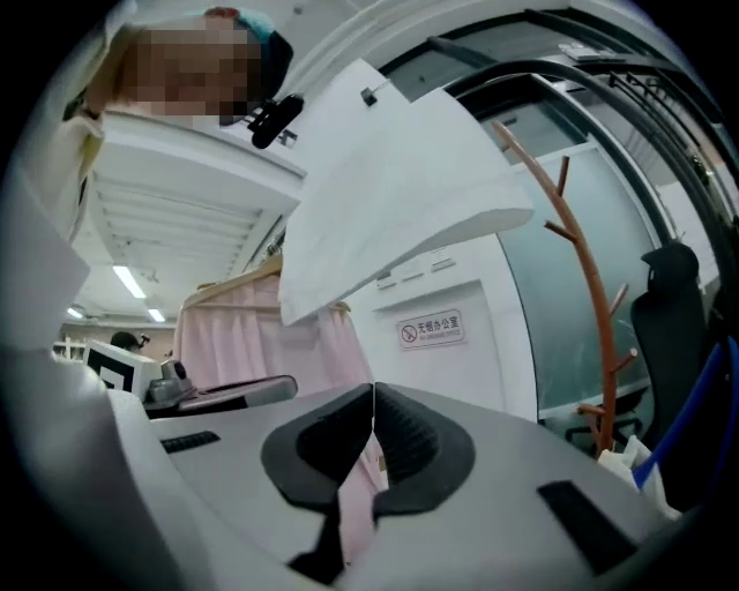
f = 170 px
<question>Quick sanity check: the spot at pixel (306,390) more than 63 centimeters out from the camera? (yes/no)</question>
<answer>no</answer>
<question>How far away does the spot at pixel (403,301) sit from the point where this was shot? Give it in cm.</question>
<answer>63.5 centimeters</answer>
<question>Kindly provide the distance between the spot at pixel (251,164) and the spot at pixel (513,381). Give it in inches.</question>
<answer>74.0 inches</answer>
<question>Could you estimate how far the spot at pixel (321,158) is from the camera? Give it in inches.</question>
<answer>44.1 inches</answer>
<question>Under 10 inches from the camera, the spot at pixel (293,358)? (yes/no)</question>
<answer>no</answer>
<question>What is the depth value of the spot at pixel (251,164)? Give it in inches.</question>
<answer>36.8 inches</answer>
